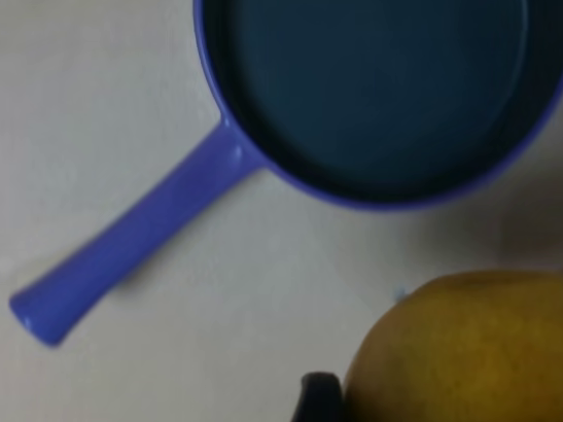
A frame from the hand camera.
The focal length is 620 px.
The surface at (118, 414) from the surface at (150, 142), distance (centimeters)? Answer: 13 cm
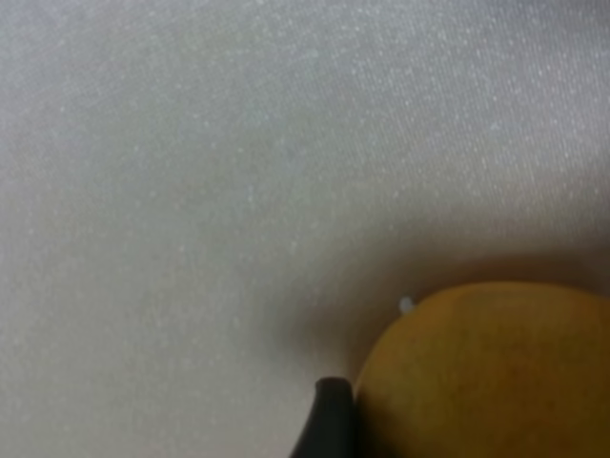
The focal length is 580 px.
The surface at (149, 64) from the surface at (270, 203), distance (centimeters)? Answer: 4 cm
